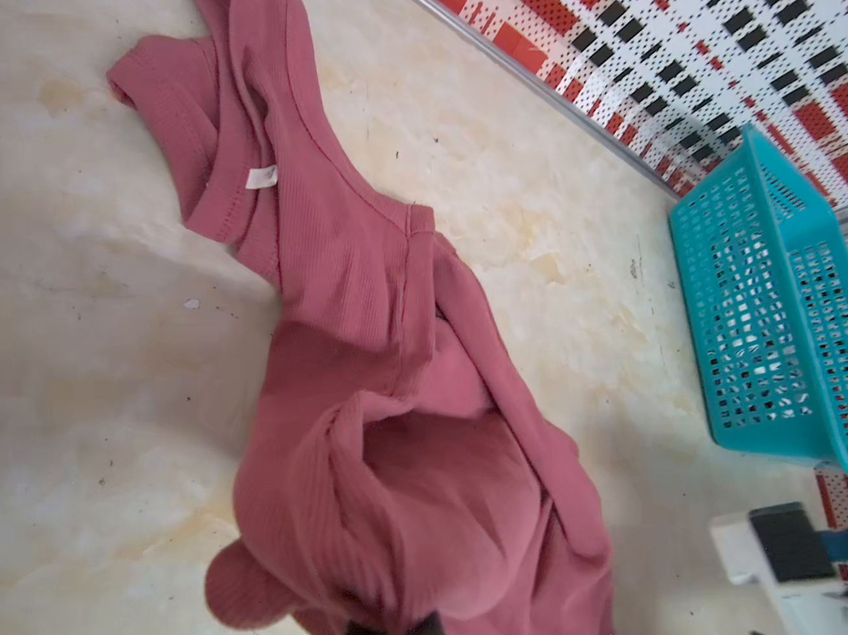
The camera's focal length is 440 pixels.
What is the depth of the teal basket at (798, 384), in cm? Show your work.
Actual size ≈ 30.5 cm
Edges: (718, 167), (823, 463)
Size in pixels = √((823 - 718)² + (463 - 167)²) = 314 px
Depth = focal length · actual size / size in pixels = 440 · 30.5 / 314 = 42.7 cm
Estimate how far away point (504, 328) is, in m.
0.331
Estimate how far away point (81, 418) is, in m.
0.178
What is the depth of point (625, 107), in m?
0.534
